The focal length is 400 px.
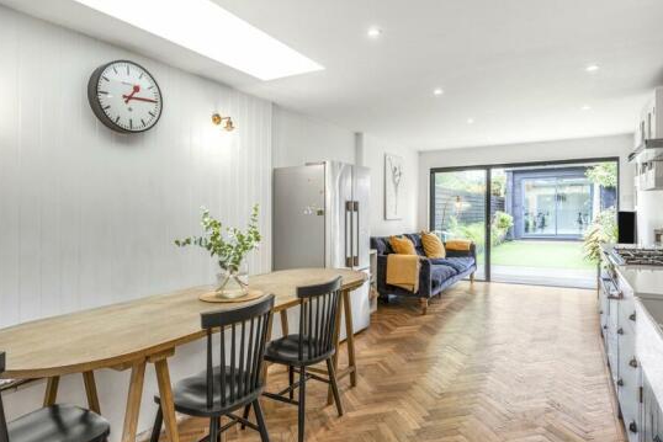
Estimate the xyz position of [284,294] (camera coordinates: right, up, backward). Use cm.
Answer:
(-29, -45, -243)

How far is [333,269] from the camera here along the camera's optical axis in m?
3.59

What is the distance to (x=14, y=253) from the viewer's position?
216 cm

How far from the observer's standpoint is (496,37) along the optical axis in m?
2.54

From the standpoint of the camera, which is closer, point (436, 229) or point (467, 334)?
point (467, 334)

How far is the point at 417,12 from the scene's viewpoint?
88.1 inches

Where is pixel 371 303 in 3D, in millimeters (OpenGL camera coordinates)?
(497, -1013, -4930)

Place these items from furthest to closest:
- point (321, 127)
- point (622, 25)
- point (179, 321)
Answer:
1. point (321, 127)
2. point (622, 25)
3. point (179, 321)

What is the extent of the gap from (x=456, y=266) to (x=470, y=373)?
3.03 m

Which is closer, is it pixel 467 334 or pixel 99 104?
pixel 99 104

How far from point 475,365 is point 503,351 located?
476 mm

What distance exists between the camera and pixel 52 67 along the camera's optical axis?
2.30m

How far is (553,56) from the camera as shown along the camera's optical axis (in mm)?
2849

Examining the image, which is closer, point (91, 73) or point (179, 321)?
point (179, 321)

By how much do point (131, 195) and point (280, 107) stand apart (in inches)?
82.1

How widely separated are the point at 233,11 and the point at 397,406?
270cm

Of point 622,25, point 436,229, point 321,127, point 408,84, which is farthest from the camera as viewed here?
point 436,229

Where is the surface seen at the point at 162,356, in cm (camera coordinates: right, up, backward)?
(-69, -56, -166)

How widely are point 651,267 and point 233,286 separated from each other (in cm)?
254

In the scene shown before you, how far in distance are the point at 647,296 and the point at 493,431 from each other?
48.9 inches

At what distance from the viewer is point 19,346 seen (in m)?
1.56

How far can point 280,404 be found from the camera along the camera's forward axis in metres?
2.85

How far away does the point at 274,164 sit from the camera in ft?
13.9
